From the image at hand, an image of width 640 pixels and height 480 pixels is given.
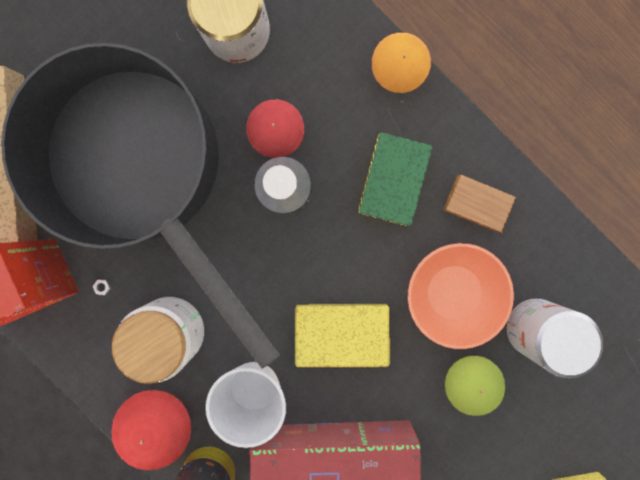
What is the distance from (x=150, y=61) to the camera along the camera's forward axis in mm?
743

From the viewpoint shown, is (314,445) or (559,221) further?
(559,221)

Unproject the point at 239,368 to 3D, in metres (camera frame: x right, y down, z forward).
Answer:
(-0.082, 0.131, 0.755)

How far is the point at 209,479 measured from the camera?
2.468 feet

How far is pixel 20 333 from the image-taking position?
84.4 centimetres

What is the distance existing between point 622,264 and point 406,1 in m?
1.10

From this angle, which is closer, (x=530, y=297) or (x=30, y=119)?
(x=30, y=119)

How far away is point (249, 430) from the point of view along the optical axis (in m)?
0.79

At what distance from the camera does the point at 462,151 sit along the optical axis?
2.749 feet

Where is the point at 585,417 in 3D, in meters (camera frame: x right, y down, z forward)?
(0.303, 0.203, 0.847)

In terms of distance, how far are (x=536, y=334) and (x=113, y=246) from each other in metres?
0.42

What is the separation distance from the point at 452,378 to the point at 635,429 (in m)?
0.23

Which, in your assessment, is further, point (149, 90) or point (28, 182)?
point (149, 90)

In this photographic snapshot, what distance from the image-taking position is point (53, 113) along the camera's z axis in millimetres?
817

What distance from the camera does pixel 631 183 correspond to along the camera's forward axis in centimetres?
176.7

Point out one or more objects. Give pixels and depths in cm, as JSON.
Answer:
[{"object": "cup", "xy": [246, 406], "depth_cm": 84.2}]

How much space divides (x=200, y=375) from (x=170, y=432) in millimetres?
86

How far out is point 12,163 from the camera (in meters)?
0.74
